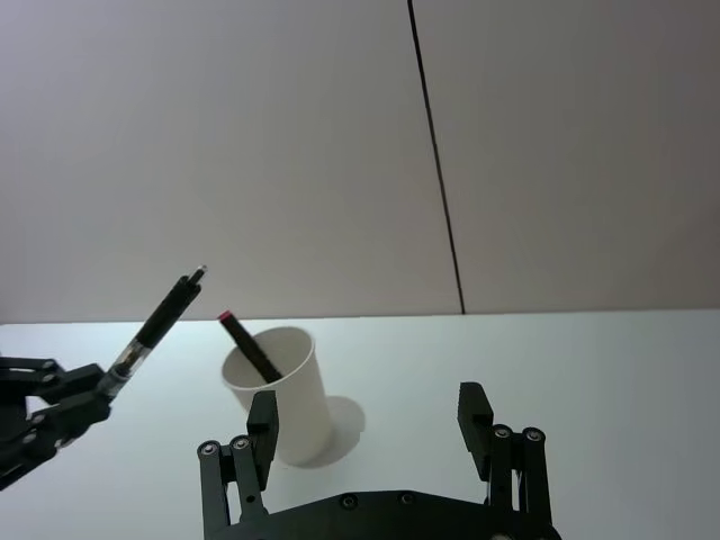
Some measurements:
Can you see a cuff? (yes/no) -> no
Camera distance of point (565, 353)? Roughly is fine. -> 47 centimeters
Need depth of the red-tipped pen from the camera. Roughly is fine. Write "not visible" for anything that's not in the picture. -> 42 centimeters
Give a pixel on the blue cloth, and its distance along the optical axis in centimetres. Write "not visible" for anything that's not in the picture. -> not visible
